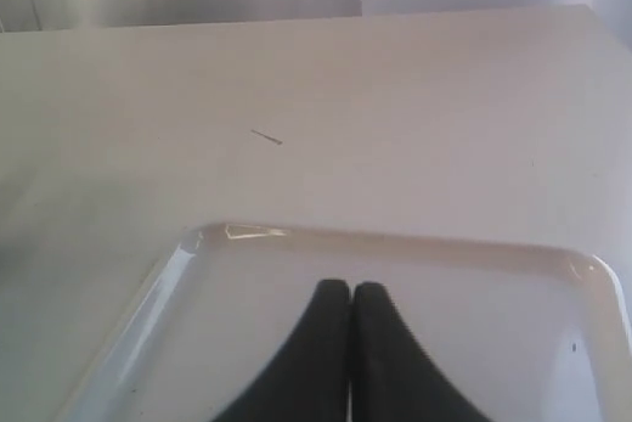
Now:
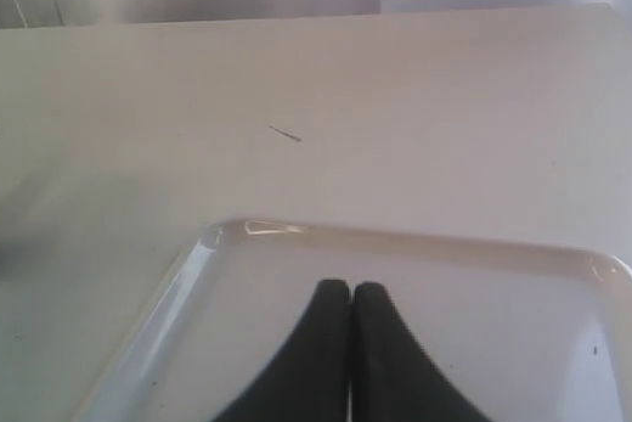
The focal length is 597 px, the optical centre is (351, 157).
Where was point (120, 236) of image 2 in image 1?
[99, 242]
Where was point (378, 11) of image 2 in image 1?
[360, 13]
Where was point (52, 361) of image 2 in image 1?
[30, 370]
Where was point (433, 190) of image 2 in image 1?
[414, 191]
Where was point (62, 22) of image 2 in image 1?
[40, 26]
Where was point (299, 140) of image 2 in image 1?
[281, 143]
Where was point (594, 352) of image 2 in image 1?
[573, 349]
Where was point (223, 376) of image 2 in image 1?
[203, 382]
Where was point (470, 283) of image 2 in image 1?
[452, 284]
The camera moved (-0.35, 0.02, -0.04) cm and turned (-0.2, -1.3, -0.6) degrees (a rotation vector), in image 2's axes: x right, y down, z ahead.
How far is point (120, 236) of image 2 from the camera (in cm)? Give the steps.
Match in image 1: (99, 242)
Lens distortion: small
Without the rotation = (99, 242) rotated by (0.2, 1.3, 0.6) degrees = (114, 237)
Shift in x = 114 - 120 = -6 px, too small to triangulate
Depth: about 41.5 cm
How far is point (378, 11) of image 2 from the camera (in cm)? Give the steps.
Match in image 1: (360, 13)
Lens distortion: small
Without the rotation = (360, 13) rotated by (0.2, 1.3, 0.6) degrees = (375, 11)
Shift in x = 375 - 378 = -3 px, too small to triangulate
Depth: about 71.6 cm
